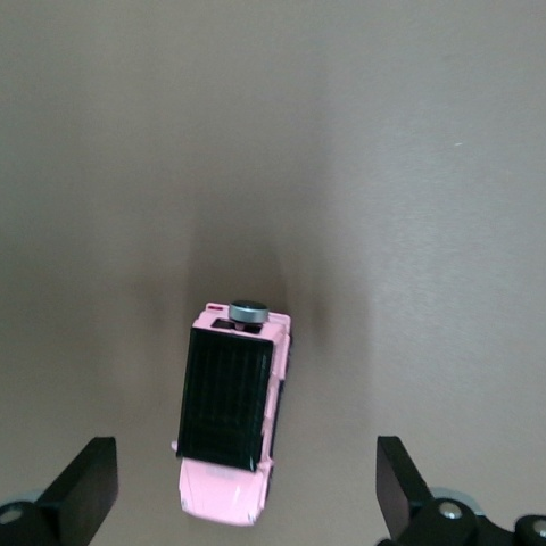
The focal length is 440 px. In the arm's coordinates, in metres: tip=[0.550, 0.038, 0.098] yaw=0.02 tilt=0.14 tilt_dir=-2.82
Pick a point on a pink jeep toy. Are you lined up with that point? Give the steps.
Pink jeep toy: pixel (240, 340)
Spot straight below the gripper: (270, 386)
Error right in the picture: about -0.015 m
Error up in the picture: about 0.024 m
Picture right, in the arm's axes = (cos(yaw), sin(yaw)) = (cos(0.02), sin(0.02)) = (1.000, 0.020)
Picture up, in the arm's axes = (-sin(yaw), cos(yaw)) = (-0.020, 1.000)
Move = error right * picture right + error up * picture up = -0.015 * (1.000, 0.020) + 0.024 * (-0.020, 1.000) = (-0.015, 0.024) m
Goal = tip + move = (0.550, 0.038) + (-0.015, 0.024) = (0.535, 0.062) m
Length of the move = sqrt((-0.015)^2 + 0.024^2) = 0.028 m
Lined up (within 0.02 m)? 0.028 >= 0.02, so no
